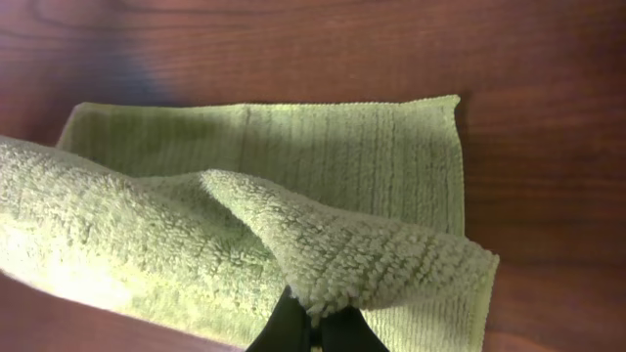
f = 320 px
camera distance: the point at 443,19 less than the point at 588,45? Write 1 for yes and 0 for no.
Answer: 0
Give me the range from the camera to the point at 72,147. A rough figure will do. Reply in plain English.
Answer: Approximately 0.23 m.
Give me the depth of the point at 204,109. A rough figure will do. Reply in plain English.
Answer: I'd estimate 0.22 m.
